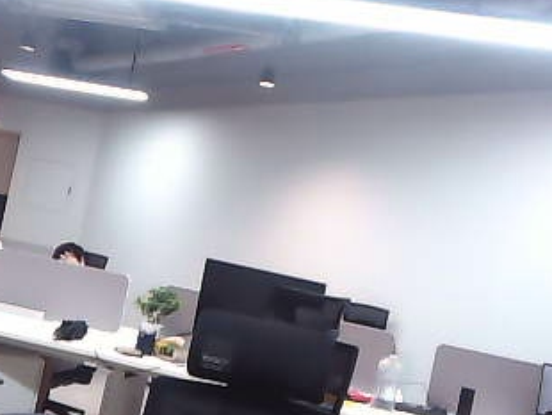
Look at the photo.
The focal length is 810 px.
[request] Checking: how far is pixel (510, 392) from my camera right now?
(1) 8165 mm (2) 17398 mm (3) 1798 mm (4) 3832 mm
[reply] (4)
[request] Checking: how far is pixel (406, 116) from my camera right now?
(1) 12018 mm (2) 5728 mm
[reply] (2)
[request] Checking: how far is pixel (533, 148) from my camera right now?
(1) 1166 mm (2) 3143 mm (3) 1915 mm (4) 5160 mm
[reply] (4)
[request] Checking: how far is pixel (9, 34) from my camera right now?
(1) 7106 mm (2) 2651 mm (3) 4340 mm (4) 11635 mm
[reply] (1)
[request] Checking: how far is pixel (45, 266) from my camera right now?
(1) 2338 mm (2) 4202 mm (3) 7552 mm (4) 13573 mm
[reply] (2)
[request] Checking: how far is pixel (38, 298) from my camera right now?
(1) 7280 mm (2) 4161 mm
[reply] (2)
